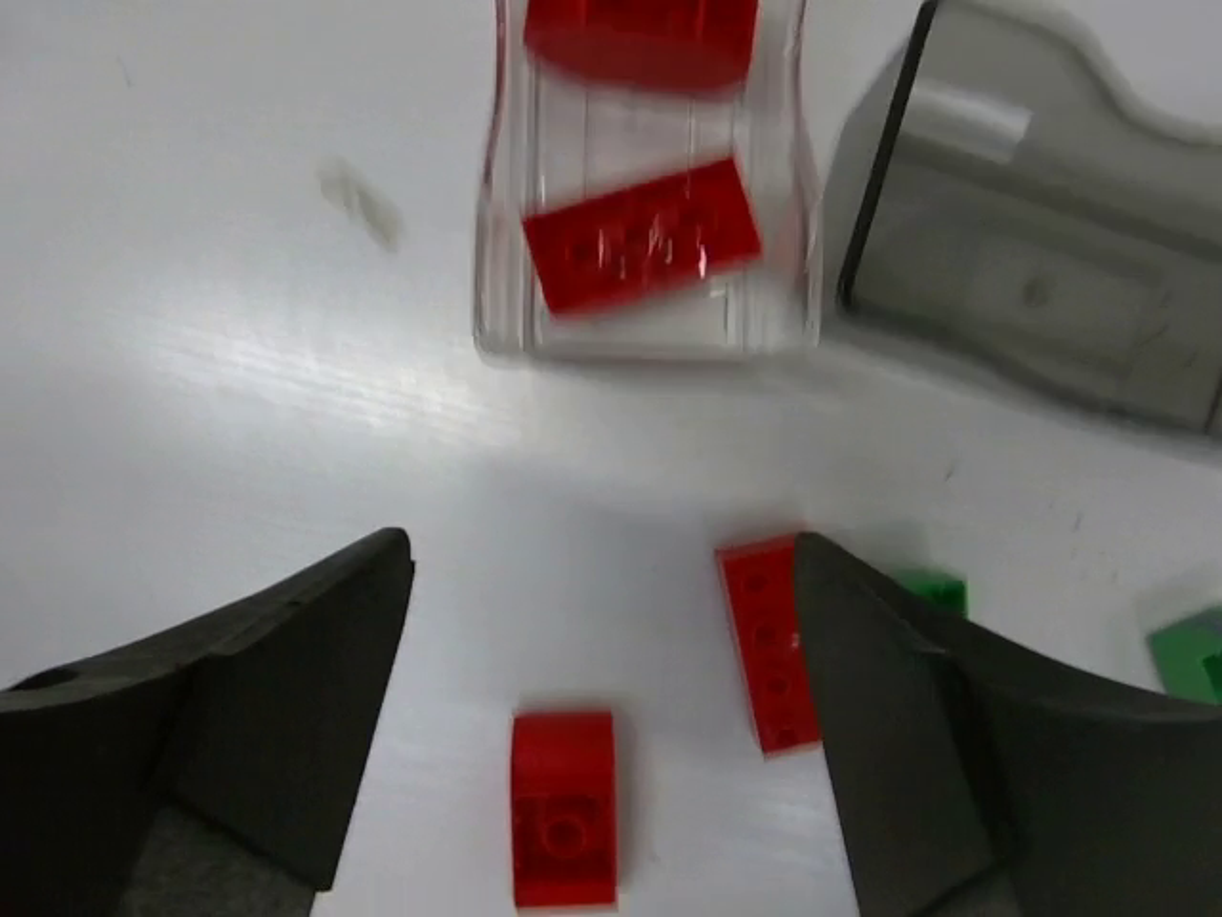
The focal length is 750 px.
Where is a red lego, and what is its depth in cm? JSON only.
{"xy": [566, 807], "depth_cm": 22.4}
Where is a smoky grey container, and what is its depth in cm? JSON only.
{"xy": [1032, 268], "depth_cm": 24.2}
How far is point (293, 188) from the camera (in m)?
0.229
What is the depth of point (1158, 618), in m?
0.250
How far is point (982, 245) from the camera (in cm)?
24.0
